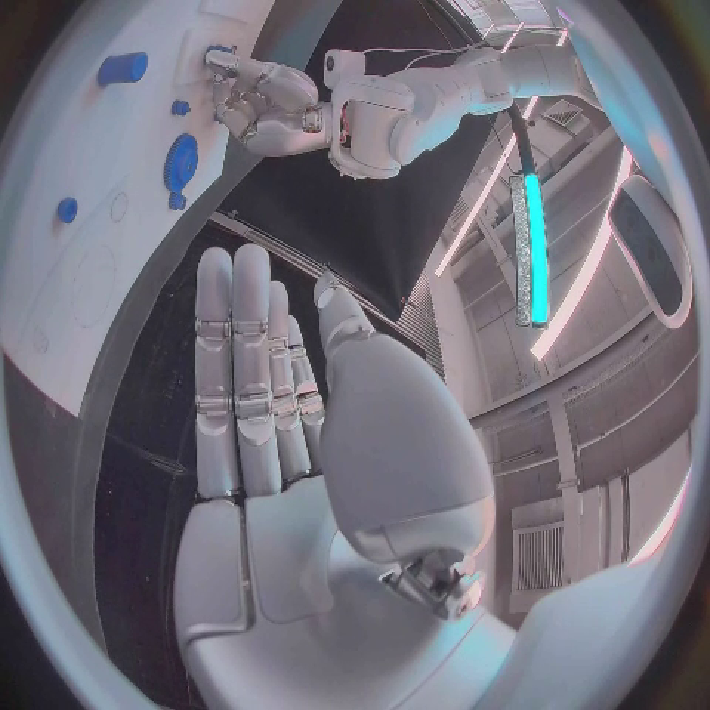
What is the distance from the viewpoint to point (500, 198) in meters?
2.38

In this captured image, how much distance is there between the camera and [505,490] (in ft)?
5.19

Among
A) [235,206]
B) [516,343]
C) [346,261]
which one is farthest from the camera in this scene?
[516,343]

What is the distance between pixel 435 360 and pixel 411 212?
930mm

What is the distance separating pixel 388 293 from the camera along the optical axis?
1.40 m

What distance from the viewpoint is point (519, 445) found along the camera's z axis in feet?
5.32

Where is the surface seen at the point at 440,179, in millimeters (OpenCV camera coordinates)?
(594, -909, 1025)

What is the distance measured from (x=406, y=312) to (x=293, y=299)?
0.95m

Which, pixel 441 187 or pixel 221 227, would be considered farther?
pixel 441 187

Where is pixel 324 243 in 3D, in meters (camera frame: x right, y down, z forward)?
(-0.141, -0.529, 1.111)

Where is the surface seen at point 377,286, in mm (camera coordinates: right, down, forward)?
(206, -381, 1350)

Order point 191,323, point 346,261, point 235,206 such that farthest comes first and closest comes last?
1. point 346,261
2. point 235,206
3. point 191,323

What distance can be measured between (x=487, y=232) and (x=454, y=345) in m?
1.40

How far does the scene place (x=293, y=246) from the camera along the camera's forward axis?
1.06m

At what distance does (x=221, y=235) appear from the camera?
74.9cm

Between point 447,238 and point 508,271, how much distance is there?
3.593 feet

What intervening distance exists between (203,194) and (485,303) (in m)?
3.19

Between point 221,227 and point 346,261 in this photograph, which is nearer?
point 221,227

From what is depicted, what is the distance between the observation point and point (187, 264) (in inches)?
24.92

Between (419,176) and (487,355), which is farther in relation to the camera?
(487,355)

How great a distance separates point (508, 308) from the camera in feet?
7.24

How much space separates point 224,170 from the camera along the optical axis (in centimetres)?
29.5

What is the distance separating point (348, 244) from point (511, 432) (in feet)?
7.47
